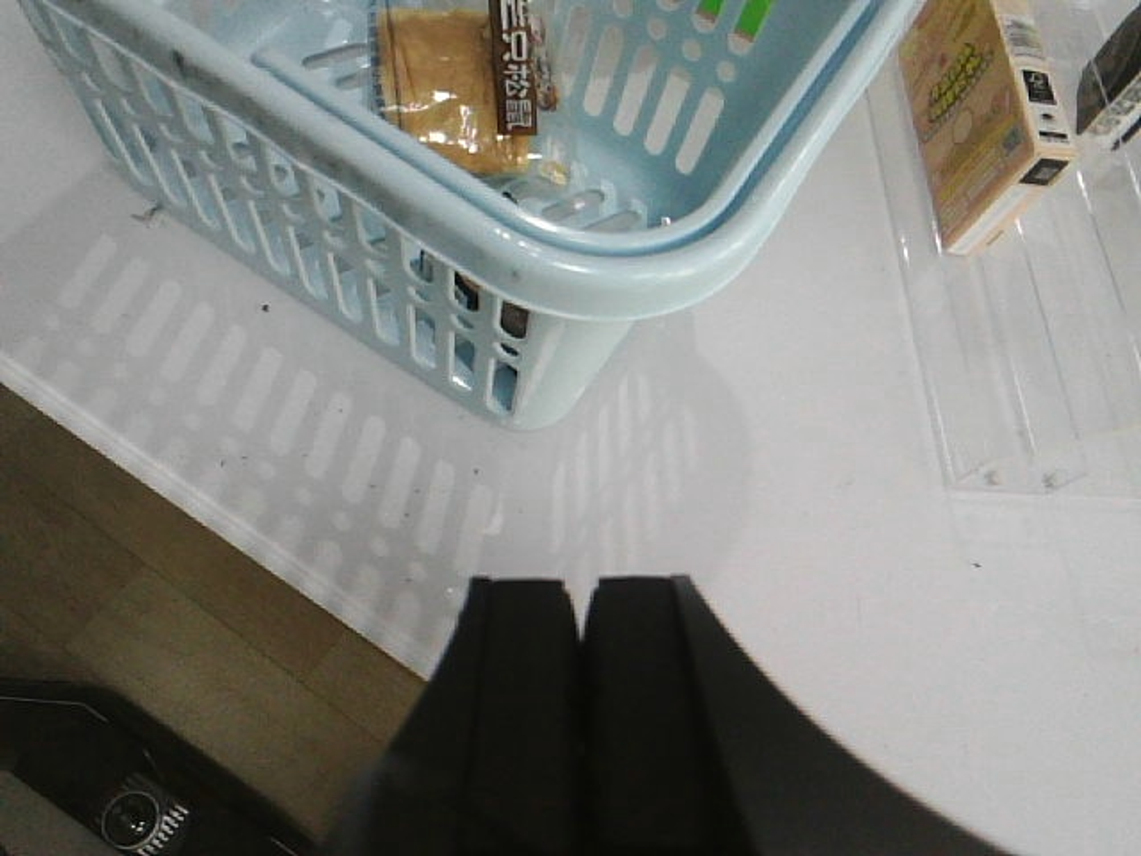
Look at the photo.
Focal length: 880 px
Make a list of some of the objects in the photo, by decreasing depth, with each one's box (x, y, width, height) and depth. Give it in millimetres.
clear plastic tray: [870, 0, 271, 496]; 483 mm
orange cardboard box: [900, 0, 177, 255]; 457 mm
brown snack package: [376, 9, 153, 166]; 407 mm
light blue plastic basket: [21, 0, 895, 428]; 244 mm

